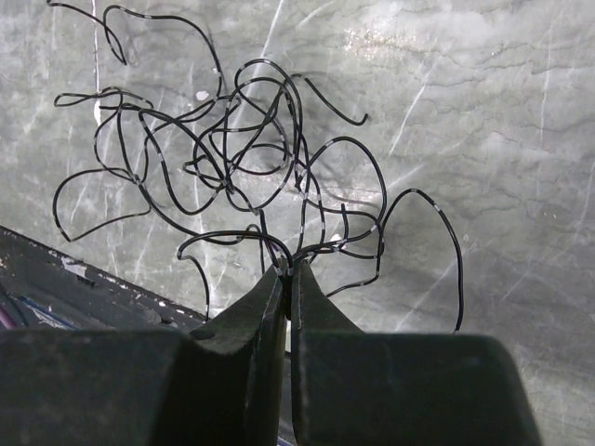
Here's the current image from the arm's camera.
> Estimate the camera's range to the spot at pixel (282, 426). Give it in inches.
3 inches
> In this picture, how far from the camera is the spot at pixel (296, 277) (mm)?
119 millimetres
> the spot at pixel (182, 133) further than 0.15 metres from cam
yes
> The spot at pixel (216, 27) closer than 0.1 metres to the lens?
no
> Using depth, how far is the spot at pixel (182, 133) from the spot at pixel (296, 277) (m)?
0.13 metres
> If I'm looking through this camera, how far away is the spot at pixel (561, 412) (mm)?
152 millimetres
